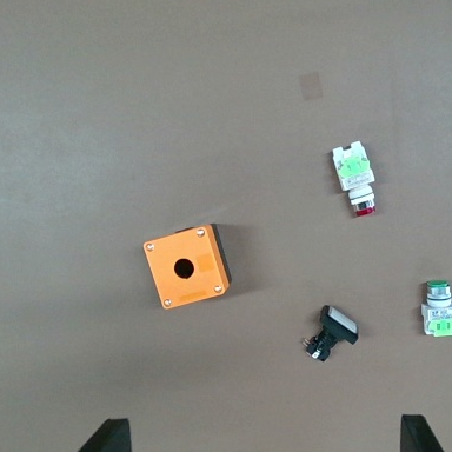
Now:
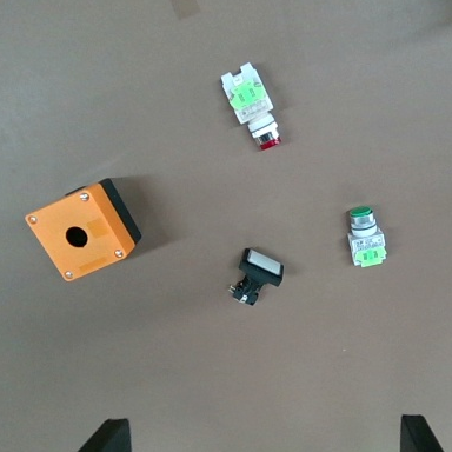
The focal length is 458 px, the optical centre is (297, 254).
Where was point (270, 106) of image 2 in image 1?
[372, 178]
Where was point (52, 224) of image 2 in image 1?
[165, 253]
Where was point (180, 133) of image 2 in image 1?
[286, 193]
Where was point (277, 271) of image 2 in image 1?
[354, 329]
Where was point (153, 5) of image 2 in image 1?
[285, 86]
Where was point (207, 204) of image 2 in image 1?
[298, 259]
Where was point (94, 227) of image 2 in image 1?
[202, 262]
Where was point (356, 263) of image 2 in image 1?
[428, 332]
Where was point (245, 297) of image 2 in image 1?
[318, 352]
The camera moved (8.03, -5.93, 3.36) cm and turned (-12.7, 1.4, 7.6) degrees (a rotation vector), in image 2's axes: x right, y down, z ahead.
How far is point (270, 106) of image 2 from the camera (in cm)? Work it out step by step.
Same point in image 1: (372, 178)
Lens distortion: small
Corrected for the turn = (372, 178) rotated by (12.7, -1.4, -7.6) degrees = (347, 59)
Parallax in x = 347 - 270 = 77 px
Pixels from centre = 347 - 297 = 50 px
Depth = (focal length * move right - pixels from centre * move ahead) / parallax = (458 * 8.03 - 50 * 3.36) / 77 = (3677.74 - 168) / 77 = 3509.74 / 77 = 45.6 cm
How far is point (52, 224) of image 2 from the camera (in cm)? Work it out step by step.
Same point in image 1: (165, 253)
Lens distortion: small
Corrected for the turn = (165, 253) rotated by (12.7, -1.4, -7.6) degrees = (144, 169)
Parallax in x = 144 - 52 = 92 px
Pixels from centre = 144 - 297 = -153 px
Depth = (focal length * move right - pixels from centre * move ahead) / parallax = (458 * 8.03 - (-153) * 3.36) / 92 = (3677.74 - (-514.08)) / 92 = 4191.82 / 92 = 45.6 cm
